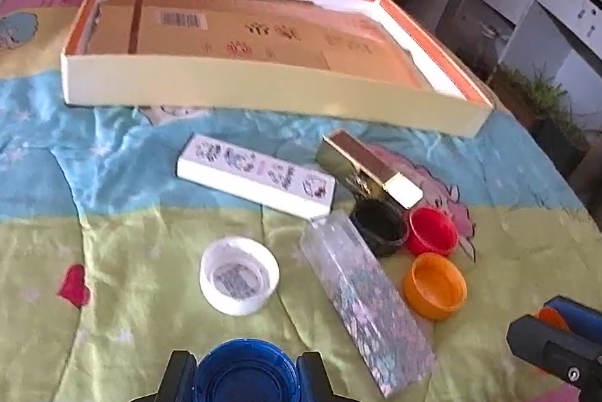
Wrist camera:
Query: What size is the white box at pixel (213,162) along its longest edge? Answer in m. Answer in a sentence.
Result: I make the white box at pixel (213,162) about 0.076 m.
Query: Work out how far the white cap at pixel (240,271) is from the camera's viewpoint. Answer in m. Answer in a sentence.
Result: It's roughly 0.174 m from the lens.
Query: The blue cap at pixel (247,383) or the white box at pixel (213,162), which one's closer? Answer in a sentence.
Result: The blue cap is nearer.
Query: The white cap at pixel (240,271) width? Answer in m. Tell me briefly.
Result: Around 0.031 m across.
Query: Quick check: how far is the blue cap at pixel (247,383) from the white cap at pixel (240,271)? Answer in m. Tell me briefly.
Result: Close to 0.066 m.
